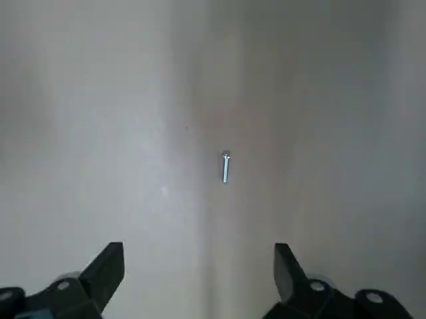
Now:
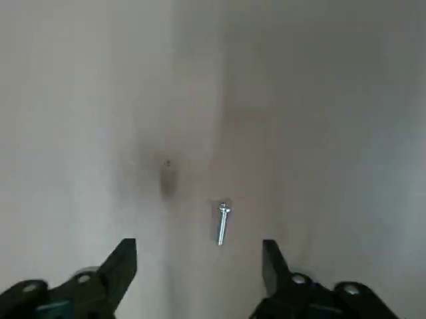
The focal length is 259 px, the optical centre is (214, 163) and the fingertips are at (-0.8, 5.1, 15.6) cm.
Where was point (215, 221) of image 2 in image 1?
[220, 166]
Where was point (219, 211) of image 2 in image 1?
[222, 158]
